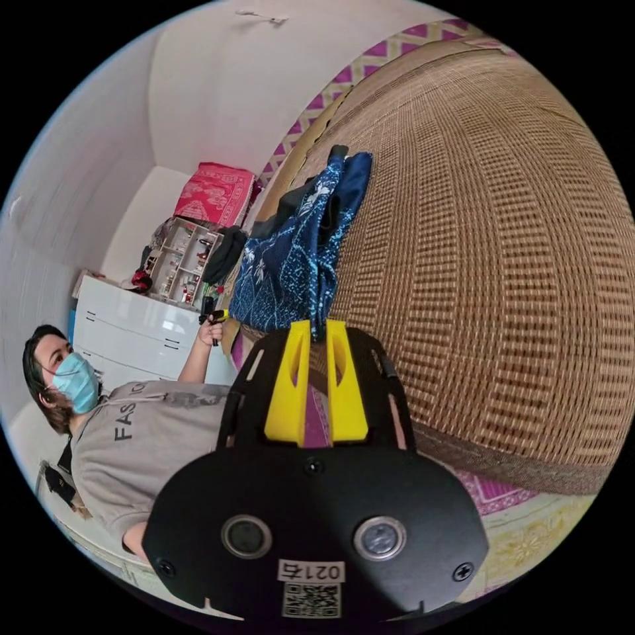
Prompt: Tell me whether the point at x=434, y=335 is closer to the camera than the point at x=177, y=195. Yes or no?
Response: Yes.

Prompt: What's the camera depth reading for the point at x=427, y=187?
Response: 17.0 cm.

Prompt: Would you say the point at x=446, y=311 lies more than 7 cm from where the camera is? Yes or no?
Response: Yes.

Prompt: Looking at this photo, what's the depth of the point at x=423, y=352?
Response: 14.7 cm.

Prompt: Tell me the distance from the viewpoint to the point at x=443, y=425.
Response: 11.4 cm.

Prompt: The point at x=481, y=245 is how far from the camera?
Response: 11.7 cm.

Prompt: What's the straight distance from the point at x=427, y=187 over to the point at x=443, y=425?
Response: 25.2 cm.

